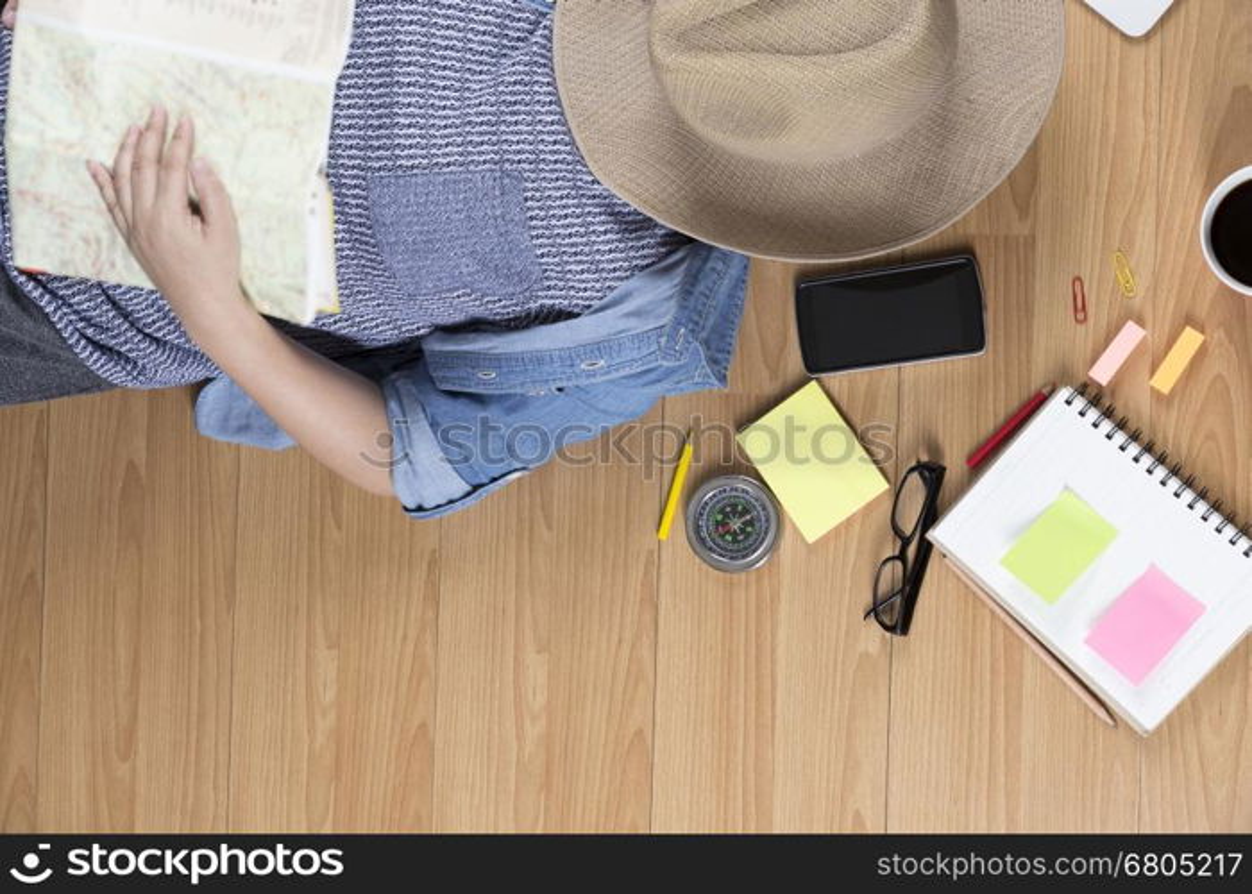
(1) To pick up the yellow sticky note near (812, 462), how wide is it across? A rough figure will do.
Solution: 8 centimetres
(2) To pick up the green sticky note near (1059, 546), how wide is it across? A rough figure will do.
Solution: 5 centimetres
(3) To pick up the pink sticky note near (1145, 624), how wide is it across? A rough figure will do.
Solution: 5 centimetres
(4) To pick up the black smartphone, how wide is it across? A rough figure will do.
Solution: 7 centimetres
